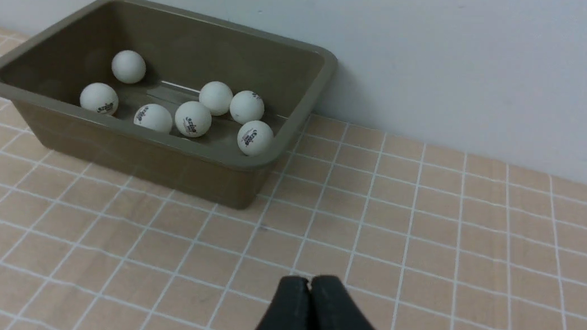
the spot at pixel (147, 76)-the spot at pixel (353, 0) closer to camera = The spot at pixel (353, 0).
the spot at pixel (25, 142) distance from viewpoint = 0.552 m.
estimated depth of the spot at pixel (368, 177) = 0.557 m.
